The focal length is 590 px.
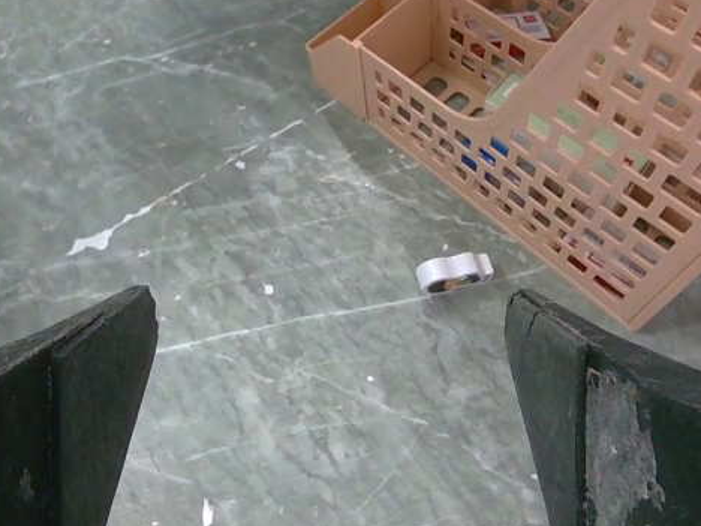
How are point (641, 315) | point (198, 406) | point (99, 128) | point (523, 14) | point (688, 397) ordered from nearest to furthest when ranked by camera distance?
point (688, 397)
point (641, 315)
point (198, 406)
point (523, 14)
point (99, 128)

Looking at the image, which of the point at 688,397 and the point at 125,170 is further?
the point at 125,170

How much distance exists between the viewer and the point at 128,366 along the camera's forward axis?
13.2cm

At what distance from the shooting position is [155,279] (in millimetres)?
443

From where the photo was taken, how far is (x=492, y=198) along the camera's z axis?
40.9 centimetres

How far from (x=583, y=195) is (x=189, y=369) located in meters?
0.280

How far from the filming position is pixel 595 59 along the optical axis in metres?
0.252

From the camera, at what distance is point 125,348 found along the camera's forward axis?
13.0 centimetres

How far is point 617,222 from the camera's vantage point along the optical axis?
0.315 meters

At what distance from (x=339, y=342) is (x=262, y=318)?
0.190 ft

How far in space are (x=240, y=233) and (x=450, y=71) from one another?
8.56 inches

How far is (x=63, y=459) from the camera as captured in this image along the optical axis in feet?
0.339

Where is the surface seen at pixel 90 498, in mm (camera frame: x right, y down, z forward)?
(-49, 44, 114)

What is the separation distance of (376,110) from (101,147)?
23.9 cm

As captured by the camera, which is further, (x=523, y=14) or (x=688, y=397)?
(x=523, y=14)

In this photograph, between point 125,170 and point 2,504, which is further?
point 125,170

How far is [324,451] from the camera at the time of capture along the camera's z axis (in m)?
0.383

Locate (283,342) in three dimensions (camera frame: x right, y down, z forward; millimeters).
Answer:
(-46, 55, 414)

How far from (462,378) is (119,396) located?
295 mm

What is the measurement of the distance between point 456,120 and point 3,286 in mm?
363

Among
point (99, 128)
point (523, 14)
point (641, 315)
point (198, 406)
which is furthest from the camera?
point (99, 128)

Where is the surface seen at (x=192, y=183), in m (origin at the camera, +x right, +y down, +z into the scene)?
(-0.128, -0.064, 0.473)

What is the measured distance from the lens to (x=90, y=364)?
0.375 feet
